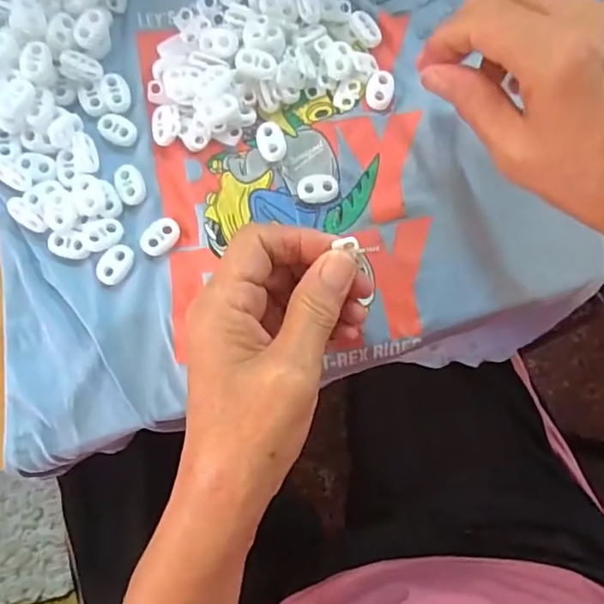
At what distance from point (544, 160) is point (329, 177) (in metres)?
0.113

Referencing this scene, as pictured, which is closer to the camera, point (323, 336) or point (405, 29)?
point (323, 336)

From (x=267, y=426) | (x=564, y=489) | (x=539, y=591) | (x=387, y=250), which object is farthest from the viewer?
(x=564, y=489)

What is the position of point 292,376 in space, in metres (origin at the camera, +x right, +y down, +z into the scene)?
(-0.004, 0.030, 0.219)

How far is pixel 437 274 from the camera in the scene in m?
0.303

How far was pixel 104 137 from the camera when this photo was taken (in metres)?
0.305

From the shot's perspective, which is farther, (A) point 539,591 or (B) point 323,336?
(A) point 539,591

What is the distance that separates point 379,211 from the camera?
12.01 inches

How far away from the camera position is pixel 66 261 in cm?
29.5

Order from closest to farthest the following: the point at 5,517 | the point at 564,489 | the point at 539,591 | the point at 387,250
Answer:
the point at 387,250
the point at 539,591
the point at 564,489
the point at 5,517

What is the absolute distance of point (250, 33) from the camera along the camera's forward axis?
296 mm

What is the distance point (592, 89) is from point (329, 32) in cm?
16.0

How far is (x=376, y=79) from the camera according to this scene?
1.026 feet

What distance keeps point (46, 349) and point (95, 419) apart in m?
0.045

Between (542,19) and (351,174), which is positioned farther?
(351,174)

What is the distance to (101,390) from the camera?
28.8 cm

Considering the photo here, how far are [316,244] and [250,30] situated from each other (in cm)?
13.6

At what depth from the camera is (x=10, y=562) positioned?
0.736 meters

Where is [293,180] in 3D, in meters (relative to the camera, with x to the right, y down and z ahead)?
(-0.005, -0.068, 0.307)

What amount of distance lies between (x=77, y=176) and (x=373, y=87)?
0.566 ft

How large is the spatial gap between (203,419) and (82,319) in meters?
0.102

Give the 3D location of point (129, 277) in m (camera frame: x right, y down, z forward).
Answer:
(-0.093, -0.013, 0.295)

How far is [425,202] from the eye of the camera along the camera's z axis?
0.308 meters
